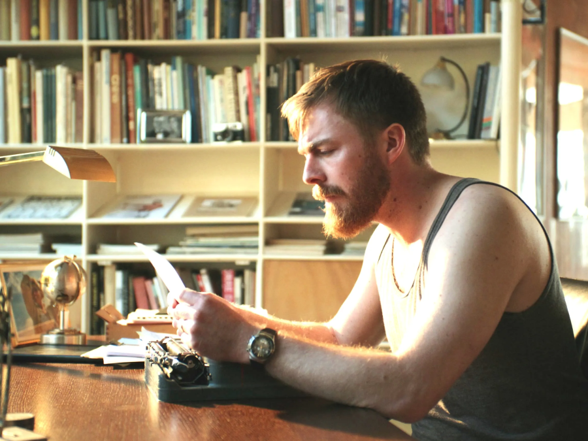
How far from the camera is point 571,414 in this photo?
46.6 inches

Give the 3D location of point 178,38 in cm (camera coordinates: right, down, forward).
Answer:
(-51, -81, 313)

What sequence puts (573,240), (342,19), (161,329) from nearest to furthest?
1. (161,329)
2. (342,19)
3. (573,240)

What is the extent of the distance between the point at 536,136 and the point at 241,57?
153cm

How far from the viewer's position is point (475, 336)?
1087 mm

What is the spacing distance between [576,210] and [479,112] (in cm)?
115

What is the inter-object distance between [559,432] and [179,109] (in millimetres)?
2333

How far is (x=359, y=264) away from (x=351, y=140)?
5.13 ft

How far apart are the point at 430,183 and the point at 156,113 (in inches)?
75.2

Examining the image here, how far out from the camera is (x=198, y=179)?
3.38 meters

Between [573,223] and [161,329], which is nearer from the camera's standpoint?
[161,329]

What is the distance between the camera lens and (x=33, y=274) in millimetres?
1838

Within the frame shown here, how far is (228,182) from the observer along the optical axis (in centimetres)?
336

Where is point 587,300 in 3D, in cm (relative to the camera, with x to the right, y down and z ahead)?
(55, 15, 129)

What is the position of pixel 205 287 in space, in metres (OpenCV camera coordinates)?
(-0.40, 0.30, 3.15)

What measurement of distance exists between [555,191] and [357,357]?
2.89 meters

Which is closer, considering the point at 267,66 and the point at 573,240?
the point at 267,66

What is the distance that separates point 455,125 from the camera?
3.03 metres

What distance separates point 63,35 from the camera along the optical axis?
10.4 ft

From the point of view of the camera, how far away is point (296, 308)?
3.00 m

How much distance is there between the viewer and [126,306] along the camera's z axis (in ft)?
10.4

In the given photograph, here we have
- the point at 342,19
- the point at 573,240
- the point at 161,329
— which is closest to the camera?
the point at 161,329
